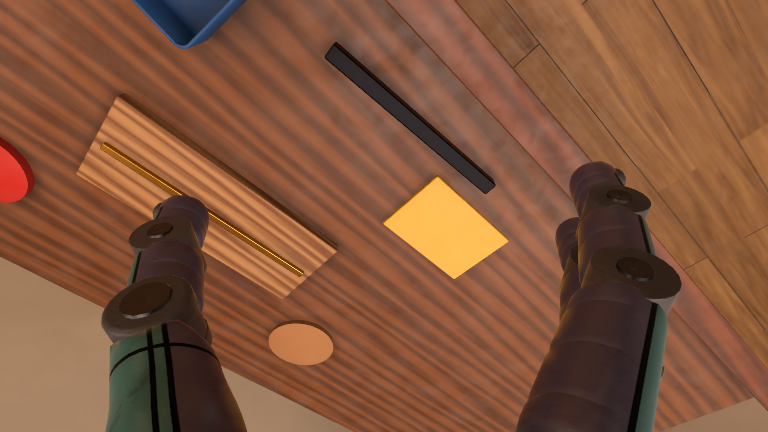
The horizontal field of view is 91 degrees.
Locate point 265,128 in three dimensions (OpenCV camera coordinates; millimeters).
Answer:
(-125, -92, 402)

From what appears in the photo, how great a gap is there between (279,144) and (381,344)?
34.9 cm

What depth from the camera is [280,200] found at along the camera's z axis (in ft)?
1.482

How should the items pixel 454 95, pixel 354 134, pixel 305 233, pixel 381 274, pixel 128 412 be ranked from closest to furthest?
pixel 128 412
pixel 454 95
pixel 354 134
pixel 305 233
pixel 381 274

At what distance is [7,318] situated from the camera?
991 mm

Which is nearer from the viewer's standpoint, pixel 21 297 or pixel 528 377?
pixel 528 377

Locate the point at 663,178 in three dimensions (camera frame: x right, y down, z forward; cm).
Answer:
(93.9, -12.6, 128.0)

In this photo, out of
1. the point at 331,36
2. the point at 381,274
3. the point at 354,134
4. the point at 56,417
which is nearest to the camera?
the point at 331,36

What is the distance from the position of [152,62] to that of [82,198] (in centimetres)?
20.9

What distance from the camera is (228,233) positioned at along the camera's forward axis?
46.4 centimetres

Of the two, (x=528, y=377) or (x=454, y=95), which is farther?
(x=528, y=377)

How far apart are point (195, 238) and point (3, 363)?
4.204ft

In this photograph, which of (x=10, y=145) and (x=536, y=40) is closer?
(x=10, y=145)

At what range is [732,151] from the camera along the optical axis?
1220mm

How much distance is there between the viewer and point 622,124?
1.182m

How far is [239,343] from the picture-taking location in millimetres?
603

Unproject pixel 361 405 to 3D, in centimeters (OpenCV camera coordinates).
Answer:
(-4.1, 34.3, 69.1)

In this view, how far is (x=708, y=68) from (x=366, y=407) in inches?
50.65

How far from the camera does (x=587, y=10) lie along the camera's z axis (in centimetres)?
101.3

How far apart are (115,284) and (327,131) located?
0.394 metres

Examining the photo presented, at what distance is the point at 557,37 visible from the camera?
1052mm

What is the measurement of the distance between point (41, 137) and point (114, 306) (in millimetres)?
494

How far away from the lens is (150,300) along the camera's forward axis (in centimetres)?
6.2
